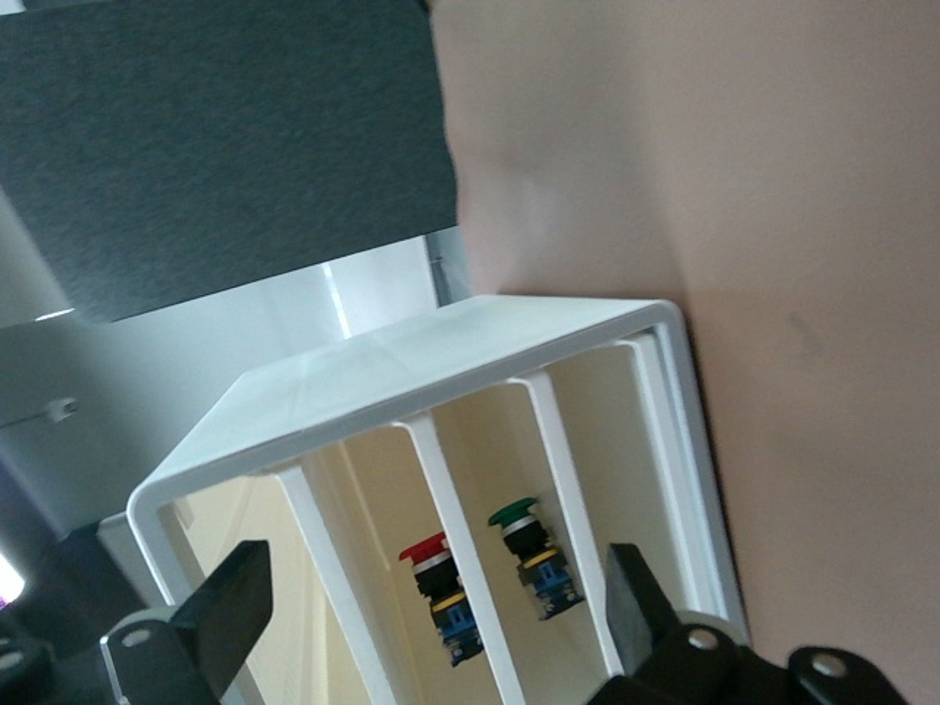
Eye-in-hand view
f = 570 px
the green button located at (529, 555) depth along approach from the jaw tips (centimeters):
22
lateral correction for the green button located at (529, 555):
right
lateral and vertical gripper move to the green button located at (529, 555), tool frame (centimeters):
right by 5 / down by 9
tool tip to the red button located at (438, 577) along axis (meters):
0.20
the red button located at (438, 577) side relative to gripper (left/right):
left
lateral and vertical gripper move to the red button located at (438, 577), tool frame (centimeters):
left by 1 / down by 10
